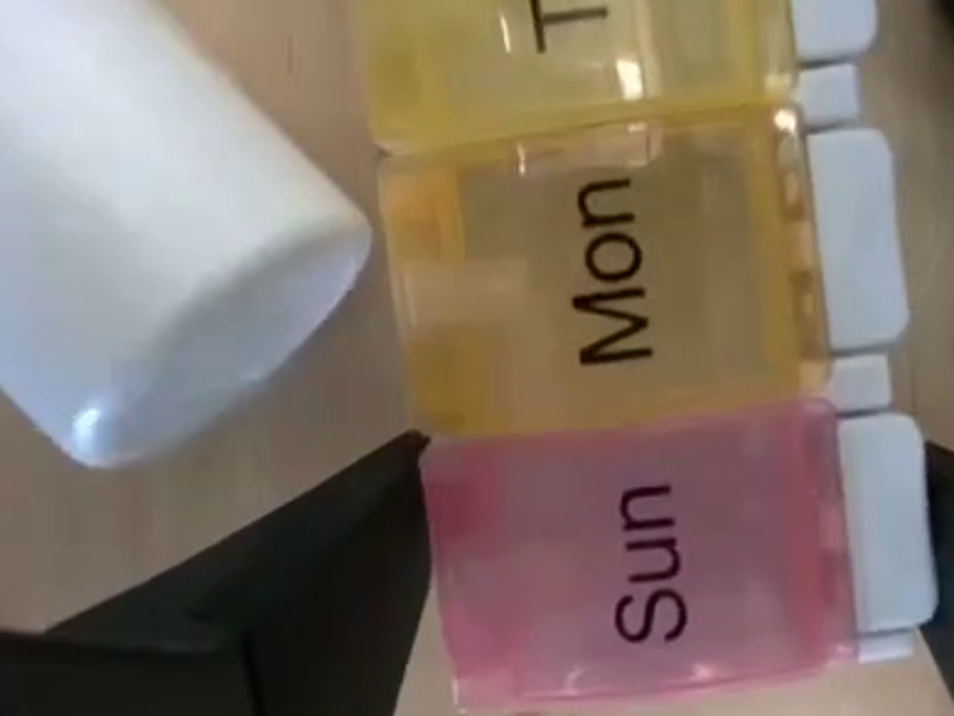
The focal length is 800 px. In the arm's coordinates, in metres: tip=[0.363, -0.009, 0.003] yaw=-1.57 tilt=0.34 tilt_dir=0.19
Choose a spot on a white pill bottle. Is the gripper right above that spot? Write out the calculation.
White pill bottle: pixel (30, 173)
Going straight down, the gripper lands at: (663, 467)
Gap right in the image ~ -0.065 m
Gap up in the image ~ 0.035 m
Image right, in the arm's axes = (cos(yaw), sin(yaw)) = (cos(-1.57), sin(-1.57)) = (0.001, -1.000)
Image up, in the arm's axes = (-sin(yaw), cos(yaw)) = (1.000, 0.001)
Move = gap right * image right + gap up * image up = -0.065 * (0.001, -1.000) + 0.035 * (1.000, 0.001) = (0.035, 0.065) m
New position = tip + move = (0.363, -0.009) + (0.035, 0.065) = (0.398, 0.056) m
Length of the move = sqrt(0.035**2 + 0.065**2) = 0.074 m
Lined up (within 0.02 m)? 0.074 >= 0.02, so no
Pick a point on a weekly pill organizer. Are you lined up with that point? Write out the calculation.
Weekly pill organizer: pixel (620, 296)
Going straight down, the gripper lands at: (663, 467)
Gap right in the image ~ -0.005 m
Gap up in the image ~ 0.022 m
Image right, in the arm's axes = (cos(yaw), sin(yaw)) = (cos(-1.57), sin(-1.57)) = (0.001, -1.000)
Image up, in the arm's axes = (-sin(yaw), cos(yaw)) = (1.000, 0.001)
Move = gap right * image right + gap up * image up = -0.005 * (0.001, -1.000) + 0.022 * (1.000, 0.001) = (0.022, 0.005) m
New position = tip + move = (0.363, -0.009) + (0.022, 0.005) = (0.385, -0.004) m
Length of the move = sqrt(0.022**2 + 0.005**2) = 0.023 m
Lined up (within 0.02 m)? 0.023 >= 0.02, so no
